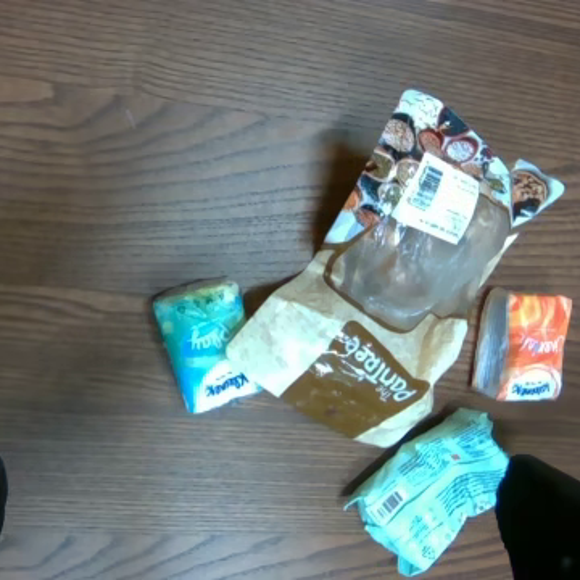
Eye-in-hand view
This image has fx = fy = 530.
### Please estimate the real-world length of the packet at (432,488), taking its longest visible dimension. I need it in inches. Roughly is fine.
4 in.

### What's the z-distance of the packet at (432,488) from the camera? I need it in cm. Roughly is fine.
36 cm.

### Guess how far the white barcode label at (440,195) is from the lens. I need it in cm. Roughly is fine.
29 cm.

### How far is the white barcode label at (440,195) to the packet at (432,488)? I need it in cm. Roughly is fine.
20 cm.

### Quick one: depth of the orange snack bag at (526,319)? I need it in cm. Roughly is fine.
35 cm.

